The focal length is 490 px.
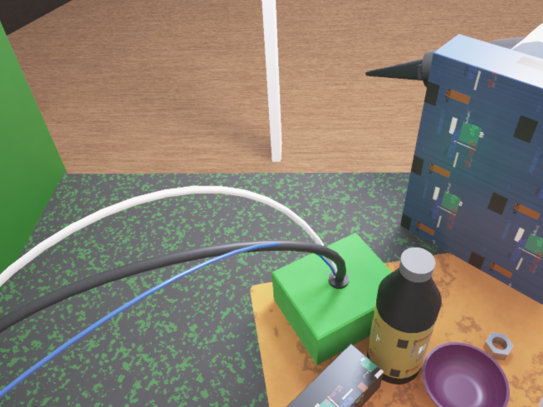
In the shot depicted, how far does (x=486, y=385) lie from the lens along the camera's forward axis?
53.9 cm

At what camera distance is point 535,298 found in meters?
0.617

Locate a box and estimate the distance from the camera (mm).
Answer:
[505, 163], 538 mm

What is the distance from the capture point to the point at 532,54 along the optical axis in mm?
632

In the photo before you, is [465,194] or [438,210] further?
[438,210]

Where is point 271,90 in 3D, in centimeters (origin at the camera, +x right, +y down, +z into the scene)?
(-0.2, -42.2, 181.0)

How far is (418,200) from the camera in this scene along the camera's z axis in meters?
0.664

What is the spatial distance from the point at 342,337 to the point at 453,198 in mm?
224

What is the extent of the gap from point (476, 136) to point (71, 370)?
53.8 cm

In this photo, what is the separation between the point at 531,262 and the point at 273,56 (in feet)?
4.275

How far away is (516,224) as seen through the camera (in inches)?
22.57

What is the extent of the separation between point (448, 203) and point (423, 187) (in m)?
0.038

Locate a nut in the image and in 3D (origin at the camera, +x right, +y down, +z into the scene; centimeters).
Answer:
(501,341), at (26.5, 15.9, 57.6)

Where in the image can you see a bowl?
(465, 383)

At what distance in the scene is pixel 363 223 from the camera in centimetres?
72.6

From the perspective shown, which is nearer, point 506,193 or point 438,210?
point 506,193

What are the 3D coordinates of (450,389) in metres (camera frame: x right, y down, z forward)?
(0.194, 0.201, 0.543)

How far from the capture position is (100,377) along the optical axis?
1.890 feet

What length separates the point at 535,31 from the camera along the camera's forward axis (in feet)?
2.141

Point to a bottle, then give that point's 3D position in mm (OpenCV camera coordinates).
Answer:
(404, 317), at (125, 106, 464)
